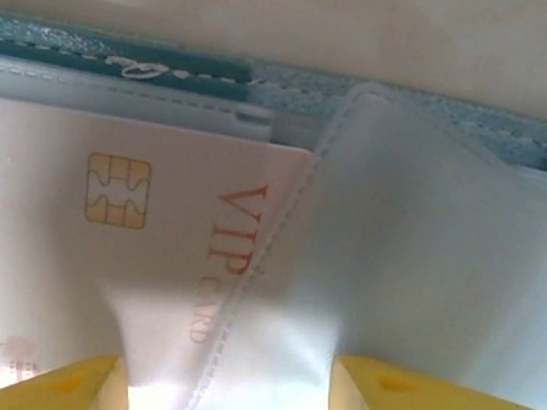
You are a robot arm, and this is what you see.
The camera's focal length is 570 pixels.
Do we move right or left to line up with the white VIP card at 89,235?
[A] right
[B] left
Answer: B
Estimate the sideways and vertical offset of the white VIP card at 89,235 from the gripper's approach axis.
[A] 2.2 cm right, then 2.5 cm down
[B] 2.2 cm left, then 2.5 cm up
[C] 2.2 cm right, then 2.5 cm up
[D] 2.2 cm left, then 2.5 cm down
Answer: B
